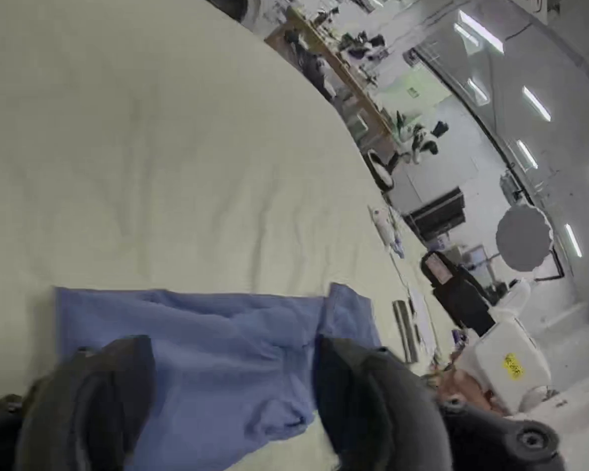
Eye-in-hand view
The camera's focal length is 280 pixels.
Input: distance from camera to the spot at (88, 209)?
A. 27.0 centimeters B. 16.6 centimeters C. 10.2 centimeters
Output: B
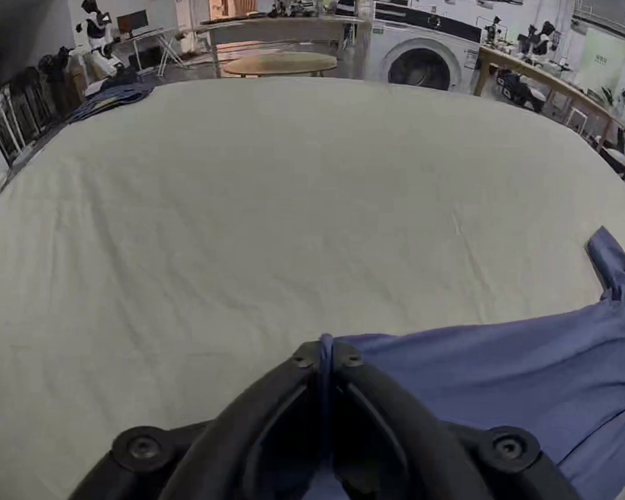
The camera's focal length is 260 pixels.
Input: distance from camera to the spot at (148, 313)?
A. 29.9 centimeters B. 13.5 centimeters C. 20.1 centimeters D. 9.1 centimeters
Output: C
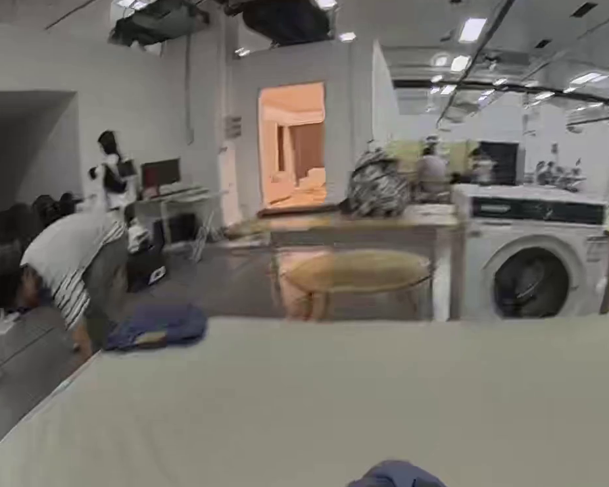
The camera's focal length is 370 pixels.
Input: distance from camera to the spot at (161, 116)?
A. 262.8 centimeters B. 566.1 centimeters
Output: B
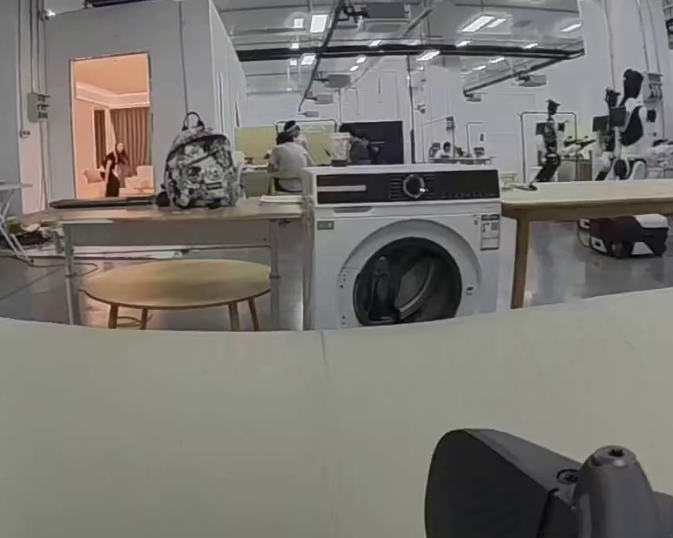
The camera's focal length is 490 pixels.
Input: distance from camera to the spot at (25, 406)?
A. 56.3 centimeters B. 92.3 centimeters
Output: A
